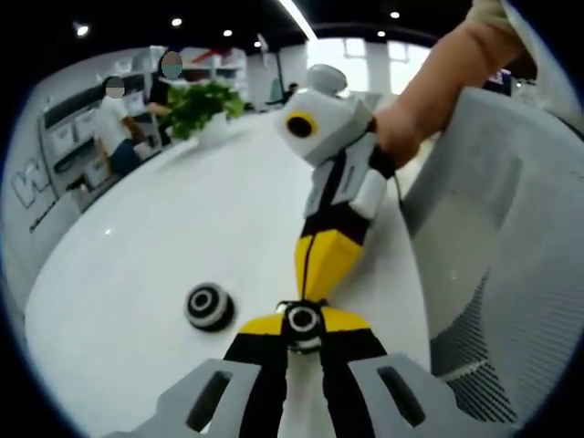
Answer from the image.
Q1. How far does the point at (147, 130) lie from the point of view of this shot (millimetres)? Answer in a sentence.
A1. The estimated depth of the point at (147, 130) from the camera is 1854 mm.

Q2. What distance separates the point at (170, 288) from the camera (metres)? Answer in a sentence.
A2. The distance from the camera to the point at (170, 288) is 0.169 m.

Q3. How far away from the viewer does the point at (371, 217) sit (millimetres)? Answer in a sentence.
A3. Relative to the camera, the point at (371, 217) sits at a depth of 126 mm.

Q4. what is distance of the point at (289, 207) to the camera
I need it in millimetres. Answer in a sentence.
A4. The distance from the camera to the point at (289, 207) is 261 mm.

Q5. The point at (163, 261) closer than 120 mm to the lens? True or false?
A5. False

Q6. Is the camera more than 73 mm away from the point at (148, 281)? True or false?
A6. True

